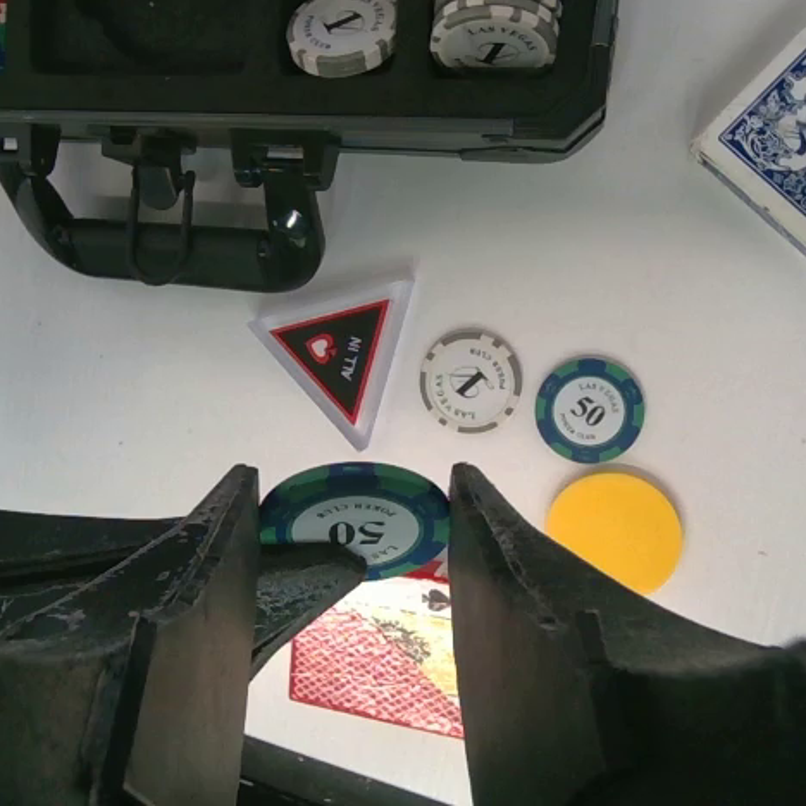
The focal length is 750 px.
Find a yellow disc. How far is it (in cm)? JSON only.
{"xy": [613, 522], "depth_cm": 28.0}
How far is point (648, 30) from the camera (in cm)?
26.3
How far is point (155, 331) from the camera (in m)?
0.33
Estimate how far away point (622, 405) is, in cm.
27.6
